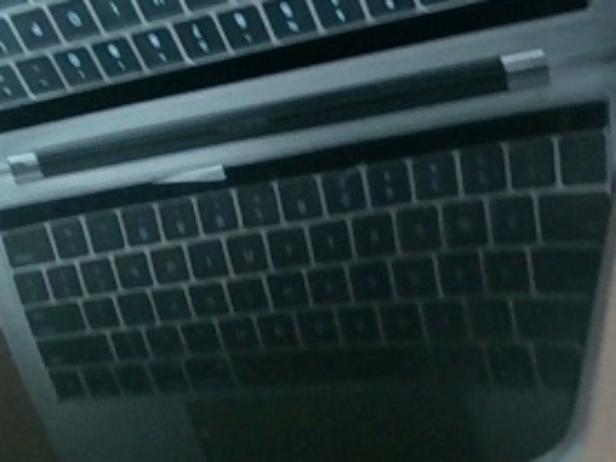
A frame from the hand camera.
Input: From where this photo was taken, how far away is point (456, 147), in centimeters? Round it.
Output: 25 cm
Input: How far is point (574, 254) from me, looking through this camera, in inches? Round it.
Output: 7 in
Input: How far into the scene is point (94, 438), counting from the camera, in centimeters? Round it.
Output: 16 cm
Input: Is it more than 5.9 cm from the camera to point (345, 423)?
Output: yes
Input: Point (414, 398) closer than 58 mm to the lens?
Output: no
